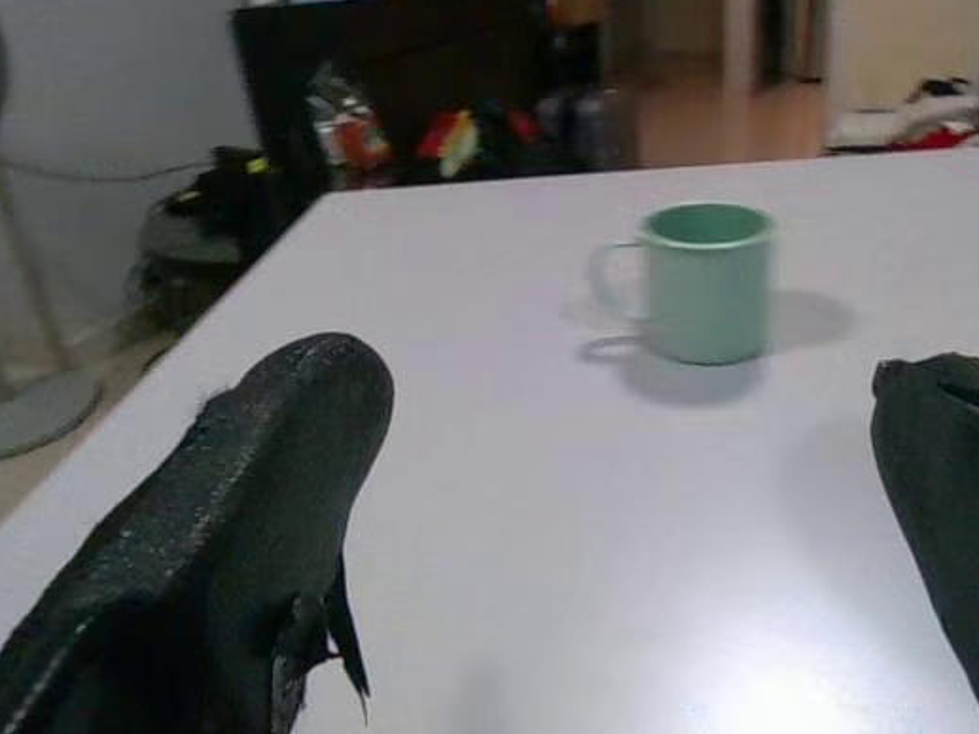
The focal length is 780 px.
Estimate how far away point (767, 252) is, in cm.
42.9
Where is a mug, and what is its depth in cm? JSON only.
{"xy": [703, 248], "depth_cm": 41.0}
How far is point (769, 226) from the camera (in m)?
0.449
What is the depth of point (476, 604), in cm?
30.7
